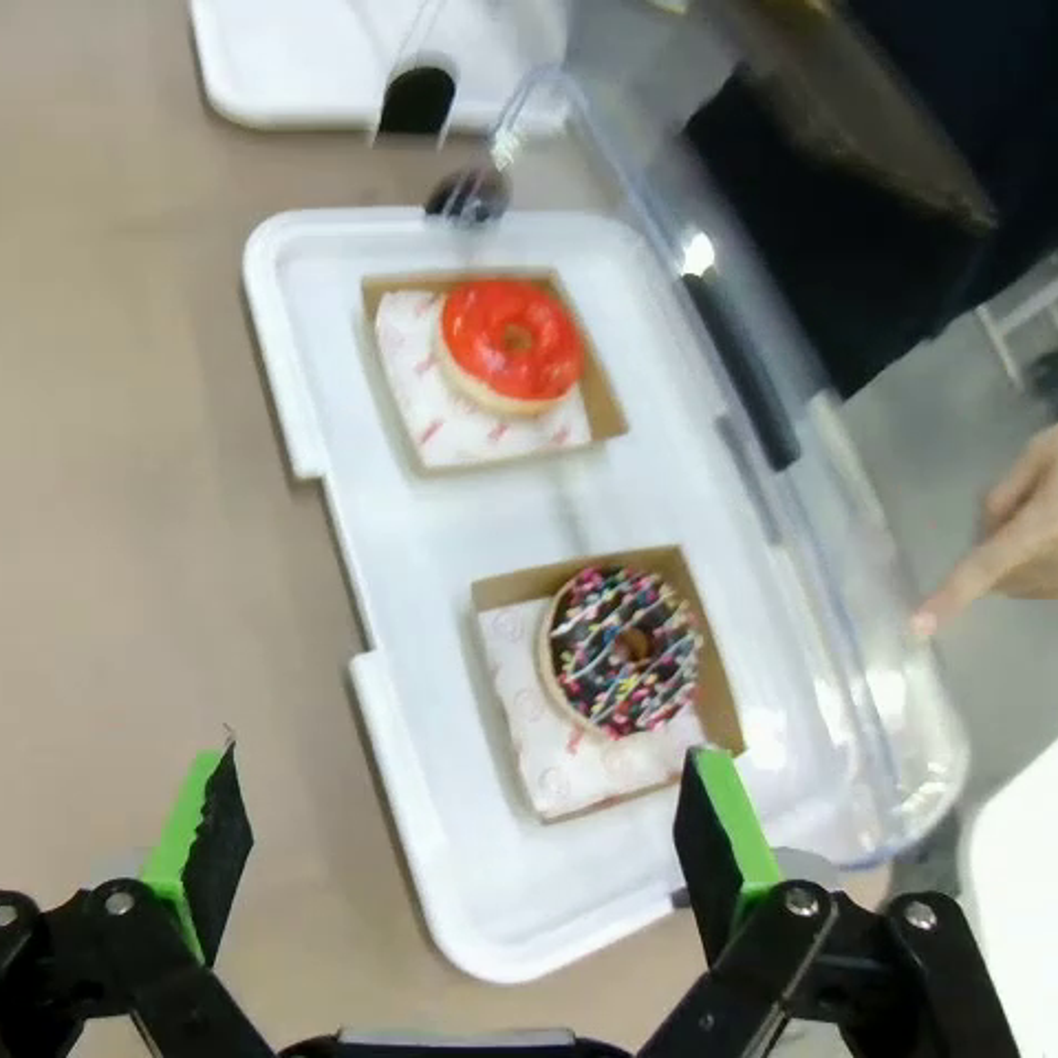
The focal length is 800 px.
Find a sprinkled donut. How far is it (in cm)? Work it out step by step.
Pixel: (622, 640)
Endpoints: (611, 737), (628, 568)
Apparent size = sqrt((628 - 611)^2 + (737 - 568)^2) = 170 px
Physical size ≈ 9.3 cm
Distance from the camera = focal length * physical size / apparent size = 800 * 9.3 / 170 = 43.8 cm
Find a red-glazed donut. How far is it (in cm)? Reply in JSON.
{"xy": [510, 340], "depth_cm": 47.4}
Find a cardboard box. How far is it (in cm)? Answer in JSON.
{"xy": [455, 417], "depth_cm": 46.4}
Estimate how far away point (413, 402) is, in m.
0.46
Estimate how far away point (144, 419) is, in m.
0.42
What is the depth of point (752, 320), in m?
0.31
